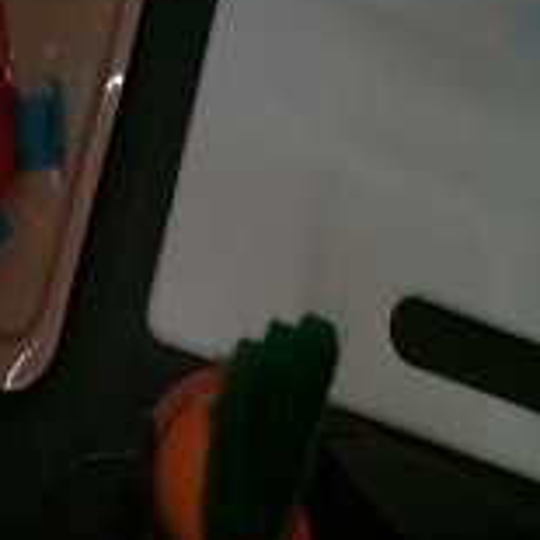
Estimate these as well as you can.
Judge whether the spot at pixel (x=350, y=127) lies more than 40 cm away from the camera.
no

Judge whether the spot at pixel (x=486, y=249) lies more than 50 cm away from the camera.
no

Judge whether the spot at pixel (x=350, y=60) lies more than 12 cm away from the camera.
yes

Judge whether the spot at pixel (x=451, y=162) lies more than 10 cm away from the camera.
yes

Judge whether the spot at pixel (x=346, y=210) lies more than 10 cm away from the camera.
yes

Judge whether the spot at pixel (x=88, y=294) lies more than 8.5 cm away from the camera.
yes

